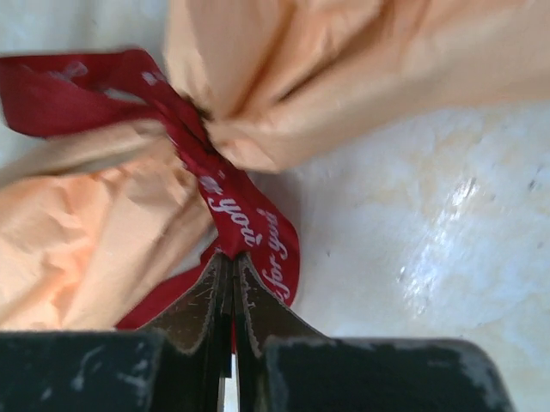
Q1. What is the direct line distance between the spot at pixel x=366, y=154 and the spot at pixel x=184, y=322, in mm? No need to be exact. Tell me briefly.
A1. They're about 129 millimetres apart.

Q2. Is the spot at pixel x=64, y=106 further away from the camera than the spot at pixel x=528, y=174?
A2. Nope.

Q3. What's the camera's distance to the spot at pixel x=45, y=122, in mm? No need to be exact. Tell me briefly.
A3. Depth: 138 millimetres.

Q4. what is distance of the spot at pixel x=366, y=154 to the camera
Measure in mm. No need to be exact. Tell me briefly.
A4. 180 millimetres from the camera.

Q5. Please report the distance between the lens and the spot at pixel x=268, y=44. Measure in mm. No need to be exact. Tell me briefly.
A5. Close to 123 millimetres.

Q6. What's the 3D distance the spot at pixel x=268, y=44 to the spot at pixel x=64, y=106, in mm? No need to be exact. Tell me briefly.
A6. About 82 millimetres.

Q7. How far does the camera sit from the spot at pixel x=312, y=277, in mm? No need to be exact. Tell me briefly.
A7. Depth: 196 millimetres.

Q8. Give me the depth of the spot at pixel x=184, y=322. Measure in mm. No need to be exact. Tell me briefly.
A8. 78 millimetres from the camera.

